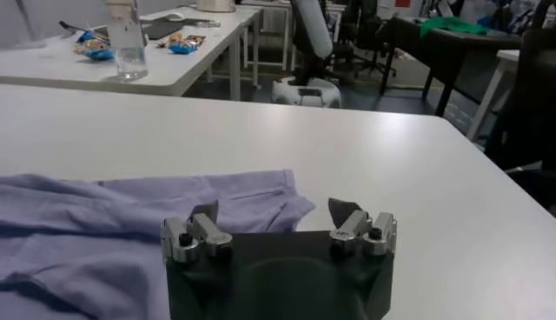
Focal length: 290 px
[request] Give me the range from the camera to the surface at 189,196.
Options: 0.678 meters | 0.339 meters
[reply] 0.339 meters
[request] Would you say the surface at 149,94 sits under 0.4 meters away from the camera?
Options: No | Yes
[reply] No
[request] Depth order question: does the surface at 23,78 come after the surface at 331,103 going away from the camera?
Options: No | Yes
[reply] No
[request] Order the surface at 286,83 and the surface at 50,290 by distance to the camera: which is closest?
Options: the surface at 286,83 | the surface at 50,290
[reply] the surface at 50,290
